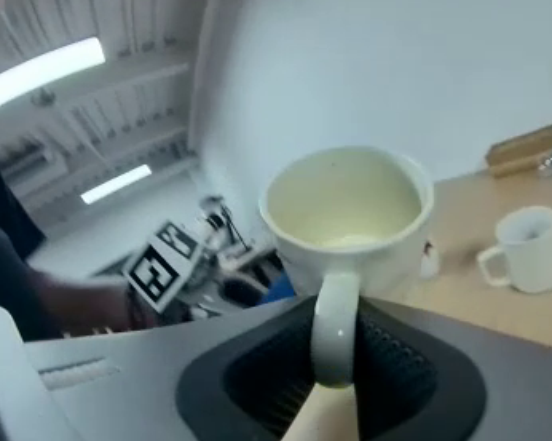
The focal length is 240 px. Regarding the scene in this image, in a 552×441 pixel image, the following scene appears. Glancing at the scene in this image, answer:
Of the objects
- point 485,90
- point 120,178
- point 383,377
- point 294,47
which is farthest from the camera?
point 120,178

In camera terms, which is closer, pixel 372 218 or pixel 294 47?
pixel 372 218

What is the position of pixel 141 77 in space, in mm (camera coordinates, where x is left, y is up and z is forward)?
(1352, 1268, 2003)

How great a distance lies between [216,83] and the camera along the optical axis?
2205 millimetres

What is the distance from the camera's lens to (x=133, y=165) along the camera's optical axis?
13.037 feet

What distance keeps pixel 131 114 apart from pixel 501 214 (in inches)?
154.79

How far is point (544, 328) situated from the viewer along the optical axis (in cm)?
16.5

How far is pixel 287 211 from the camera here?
5.26 inches

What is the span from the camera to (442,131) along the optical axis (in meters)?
0.708

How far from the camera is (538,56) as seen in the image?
1.005 feet

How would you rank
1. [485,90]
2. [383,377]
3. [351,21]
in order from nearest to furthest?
1. [383,377]
2. [485,90]
3. [351,21]

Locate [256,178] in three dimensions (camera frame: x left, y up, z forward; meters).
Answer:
(0.215, 0.435, 2.523)

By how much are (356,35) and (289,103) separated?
674 mm

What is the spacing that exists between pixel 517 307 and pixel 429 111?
2.538 feet

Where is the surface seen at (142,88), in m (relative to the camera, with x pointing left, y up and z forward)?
(1.747, 1.540, 2.689)

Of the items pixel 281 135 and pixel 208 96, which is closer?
pixel 281 135

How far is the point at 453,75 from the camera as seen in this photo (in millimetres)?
561

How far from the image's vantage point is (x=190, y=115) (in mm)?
3161

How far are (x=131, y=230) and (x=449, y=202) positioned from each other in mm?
4574

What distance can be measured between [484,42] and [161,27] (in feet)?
8.434

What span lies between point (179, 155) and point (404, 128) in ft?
13.588

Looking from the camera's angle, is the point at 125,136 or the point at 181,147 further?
the point at 181,147

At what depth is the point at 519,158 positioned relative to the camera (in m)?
0.438
